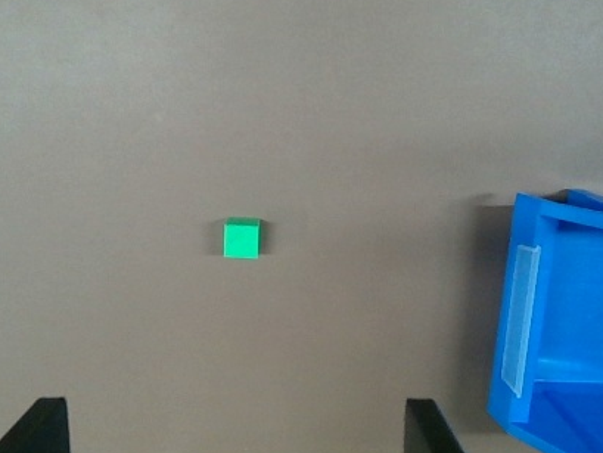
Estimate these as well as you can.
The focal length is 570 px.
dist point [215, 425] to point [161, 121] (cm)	34.8
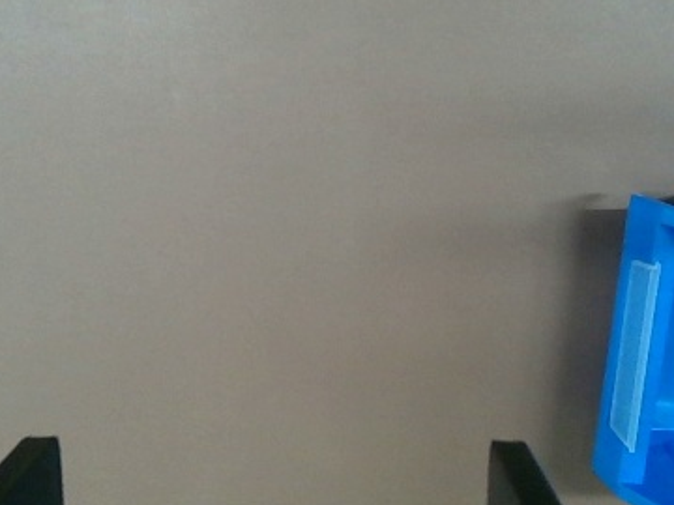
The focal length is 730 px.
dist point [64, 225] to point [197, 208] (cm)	11.4
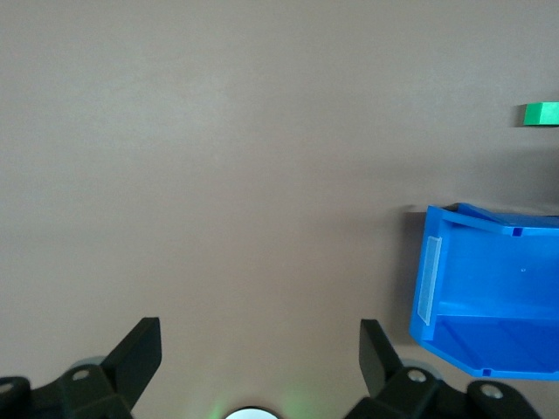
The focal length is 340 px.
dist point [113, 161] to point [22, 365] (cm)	47.5
